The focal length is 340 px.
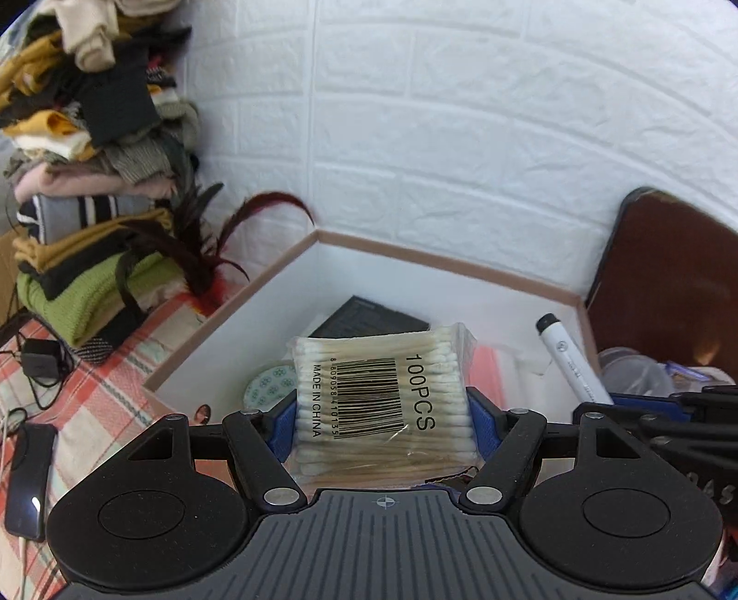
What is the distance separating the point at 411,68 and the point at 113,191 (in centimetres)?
35.3

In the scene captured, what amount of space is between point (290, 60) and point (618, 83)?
318 mm

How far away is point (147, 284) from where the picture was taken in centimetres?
35.7

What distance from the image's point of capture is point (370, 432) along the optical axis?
115 mm

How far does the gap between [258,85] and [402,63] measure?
167 mm

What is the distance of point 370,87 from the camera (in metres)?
0.277

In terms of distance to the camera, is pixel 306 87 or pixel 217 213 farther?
pixel 217 213

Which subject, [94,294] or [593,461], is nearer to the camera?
[593,461]

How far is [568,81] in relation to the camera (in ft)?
0.697

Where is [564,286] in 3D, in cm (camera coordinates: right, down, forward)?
(19.0, -2.7, 32.4)

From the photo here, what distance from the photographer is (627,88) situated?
0.191 m

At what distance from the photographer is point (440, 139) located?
288 mm

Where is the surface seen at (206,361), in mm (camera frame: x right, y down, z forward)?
(-140, 38, 247)

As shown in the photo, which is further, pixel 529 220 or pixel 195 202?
pixel 195 202

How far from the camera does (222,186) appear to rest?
362 millimetres

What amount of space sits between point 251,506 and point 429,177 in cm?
31.4

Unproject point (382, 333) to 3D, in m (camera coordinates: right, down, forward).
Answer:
(0.000, 0.021, 0.360)

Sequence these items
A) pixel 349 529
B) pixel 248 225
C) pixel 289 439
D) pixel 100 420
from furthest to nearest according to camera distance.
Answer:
pixel 248 225 → pixel 100 420 → pixel 289 439 → pixel 349 529

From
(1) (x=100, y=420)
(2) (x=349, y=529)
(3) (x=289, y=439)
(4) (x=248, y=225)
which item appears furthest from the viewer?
(4) (x=248, y=225)

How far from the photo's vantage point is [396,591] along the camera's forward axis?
0.124 feet

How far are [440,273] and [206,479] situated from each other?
12.83 inches

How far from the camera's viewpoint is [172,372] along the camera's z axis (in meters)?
0.211
